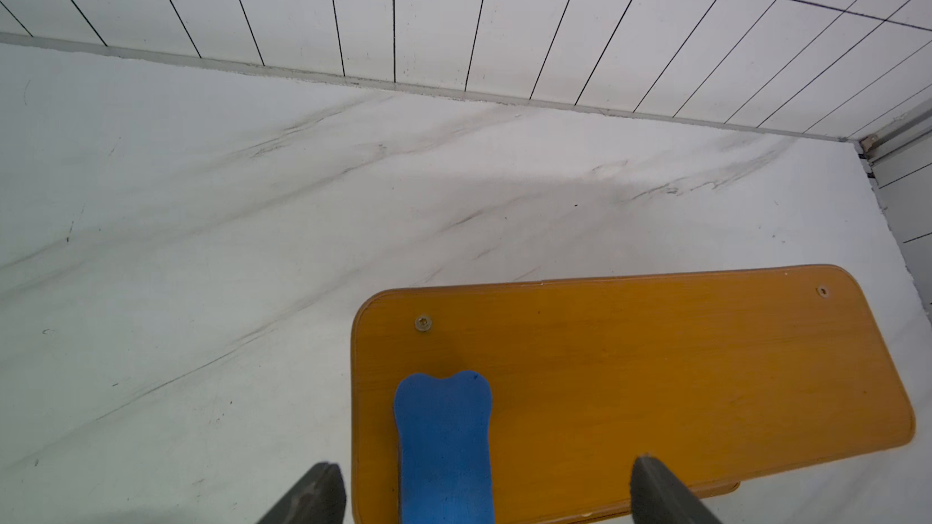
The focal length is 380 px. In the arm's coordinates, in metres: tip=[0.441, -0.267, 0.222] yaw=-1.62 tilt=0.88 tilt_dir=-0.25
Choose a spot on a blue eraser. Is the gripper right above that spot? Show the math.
Blue eraser: at (446, 470)
Where the gripper would land: (449, 460)
Error right in the image ≈ -0.001 m
Error up in the image ≈ -0.002 m
Image right, in the arm's axes = (cos(yaw), sin(yaw)) = (cos(-1.62), sin(-1.62)) = (-0.049, -0.999)
Image up, in the arm's axes = (-sin(yaw), cos(yaw)) = (0.999, -0.049)
Move = error right · image right + error up · image up = -0.001 · (-0.049, -0.999) + (-0.002) · (0.999, -0.049) = (-0.002, 0.001) m
Goal = tip + move = (0.441, -0.267) + (-0.002, 0.001) = (0.439, -0.266) m
Length of the move = √((-0.002)² + 0.001²) = 0.002 m
Lined up (within 0.02 m)? 0.002 < 0.02, so yes
